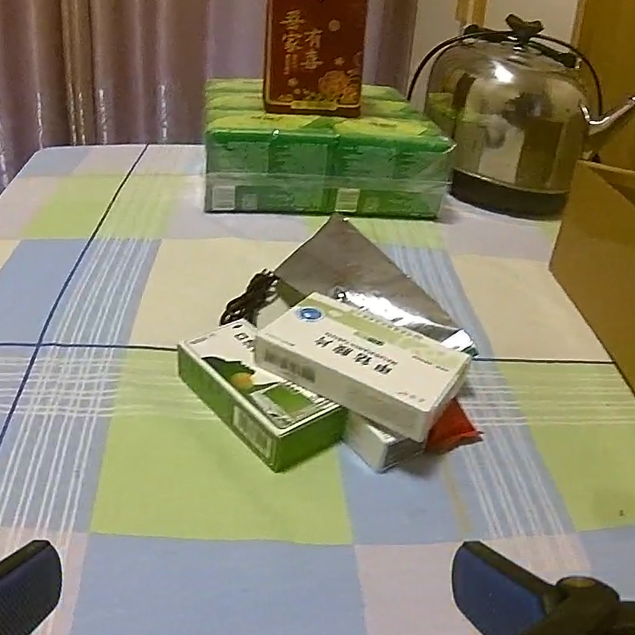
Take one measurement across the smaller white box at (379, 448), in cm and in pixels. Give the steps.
Actual span ≈ 4.3 cm
Opposite edges: (345, 432), (407, 462)
Apparent span = sqrt((407 - 345)^2 + (462 - 432)^2) = 69 px
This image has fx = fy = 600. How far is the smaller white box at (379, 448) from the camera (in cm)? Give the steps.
Distance from the camera = focal length * actual span / apparent span = 600 * 4.3 / 69 = 37.4 cm
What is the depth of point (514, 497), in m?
0.35
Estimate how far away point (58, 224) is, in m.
0.58
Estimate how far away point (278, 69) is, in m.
0.56
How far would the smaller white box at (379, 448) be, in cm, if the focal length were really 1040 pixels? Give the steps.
Distance from the camera = focal length * actual span / apparent span = 1040 * 4.3 / 69 = 64.8 cm
